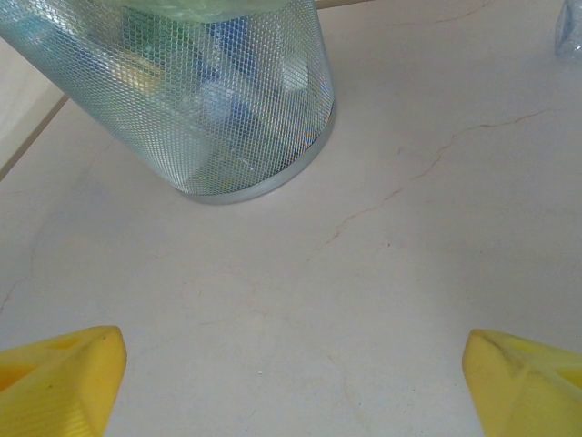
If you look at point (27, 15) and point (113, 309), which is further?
point (113, 309)

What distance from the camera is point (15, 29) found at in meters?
0.214

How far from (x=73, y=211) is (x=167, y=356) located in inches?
10.15

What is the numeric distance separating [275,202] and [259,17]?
15.8cm

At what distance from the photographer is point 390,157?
0.322m

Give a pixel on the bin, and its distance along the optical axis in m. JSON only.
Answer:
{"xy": [195, 91], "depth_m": 0.249}

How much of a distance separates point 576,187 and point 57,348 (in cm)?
31.4

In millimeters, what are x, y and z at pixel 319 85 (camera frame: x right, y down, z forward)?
(27, -119, 320)

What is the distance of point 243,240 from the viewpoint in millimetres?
328

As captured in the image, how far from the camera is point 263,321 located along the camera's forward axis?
27.9cm

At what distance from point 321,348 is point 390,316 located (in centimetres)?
5.4

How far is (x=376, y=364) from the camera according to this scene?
0.771 ft

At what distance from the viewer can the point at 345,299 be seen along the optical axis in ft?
0.873

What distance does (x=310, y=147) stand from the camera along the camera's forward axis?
1.117 feet

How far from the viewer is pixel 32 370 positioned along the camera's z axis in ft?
0.226

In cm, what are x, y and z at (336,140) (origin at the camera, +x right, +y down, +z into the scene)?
(4.7, -7.7, 35.5)

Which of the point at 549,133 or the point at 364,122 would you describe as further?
the point at 364,122
